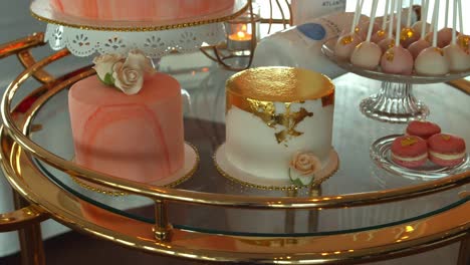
What's the actual width across the pink marble cake @ column 129, row 128? Measure in meters.
0.14 m.
gripper aperture needed for the pink macaron @ column 446, row 150? Measure in meters.
0.05 m.
Give the true size of the white scalloped cake stand @ column 134, row 39 along its longest axis. Measure in meters.
0.23 m.
